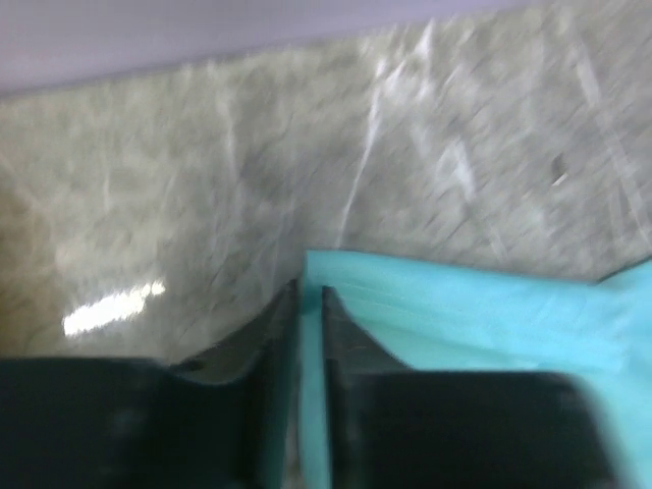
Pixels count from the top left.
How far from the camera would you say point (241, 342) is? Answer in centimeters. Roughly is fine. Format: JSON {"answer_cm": 9}
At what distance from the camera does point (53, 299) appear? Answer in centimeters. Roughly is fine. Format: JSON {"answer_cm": 14}
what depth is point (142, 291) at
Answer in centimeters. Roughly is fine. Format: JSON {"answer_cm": 15}
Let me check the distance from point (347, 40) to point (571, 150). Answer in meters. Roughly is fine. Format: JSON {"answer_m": 0.14}
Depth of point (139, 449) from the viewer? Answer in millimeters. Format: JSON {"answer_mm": 34}
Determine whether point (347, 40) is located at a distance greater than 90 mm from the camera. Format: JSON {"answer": true}
